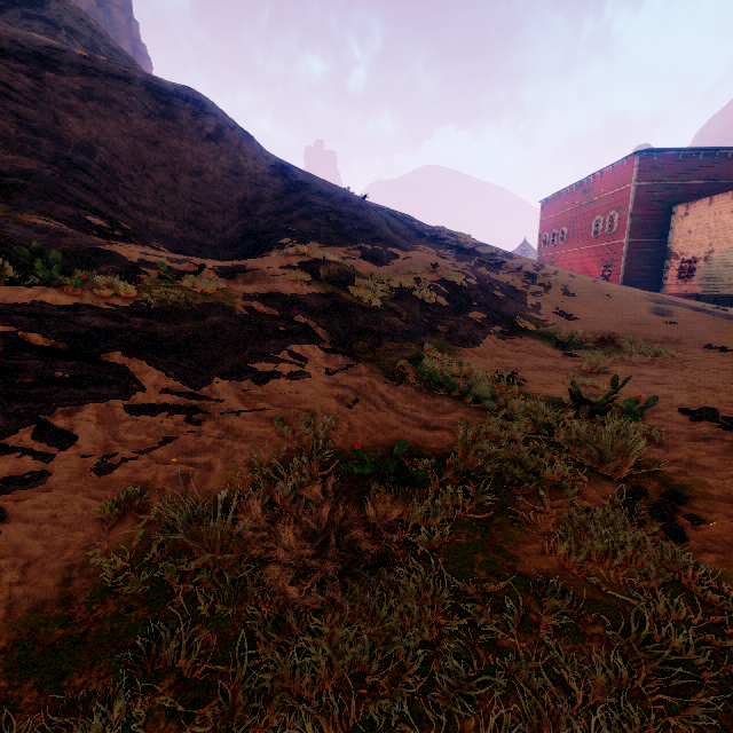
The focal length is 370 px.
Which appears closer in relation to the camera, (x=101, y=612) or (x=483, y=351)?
(x=101, y=612)

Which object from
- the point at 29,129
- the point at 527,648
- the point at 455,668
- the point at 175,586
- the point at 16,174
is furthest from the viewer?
the point at 29,129

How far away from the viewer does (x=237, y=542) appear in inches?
90.0

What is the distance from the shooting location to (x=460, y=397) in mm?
5613

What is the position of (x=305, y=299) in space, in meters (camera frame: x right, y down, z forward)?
(-1.17, -1.28, 7.01)

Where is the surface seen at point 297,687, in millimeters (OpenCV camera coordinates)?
(-313, 1452, 1656)

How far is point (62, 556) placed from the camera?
89.4 inches

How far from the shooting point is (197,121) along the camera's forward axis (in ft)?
46.5

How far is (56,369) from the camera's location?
11.6 ft

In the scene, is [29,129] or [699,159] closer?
[29,129]

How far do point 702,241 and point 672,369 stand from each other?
23.9 m

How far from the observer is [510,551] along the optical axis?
250cm

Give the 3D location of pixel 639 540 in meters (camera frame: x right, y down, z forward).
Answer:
(1.90, 1.21, 2.55)

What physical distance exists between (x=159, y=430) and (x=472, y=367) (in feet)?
18.1

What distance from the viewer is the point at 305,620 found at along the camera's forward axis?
2.02 metres

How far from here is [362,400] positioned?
489 centimetres

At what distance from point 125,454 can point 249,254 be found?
35.0 feet

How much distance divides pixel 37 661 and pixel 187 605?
2.12 feet

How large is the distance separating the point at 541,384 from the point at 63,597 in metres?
6.70

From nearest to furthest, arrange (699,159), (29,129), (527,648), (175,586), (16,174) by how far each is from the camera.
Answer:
(527,648) → (175,586) → (16,174) → (29,129) → (699,159)

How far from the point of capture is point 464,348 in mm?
8672

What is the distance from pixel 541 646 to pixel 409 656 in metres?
0.68
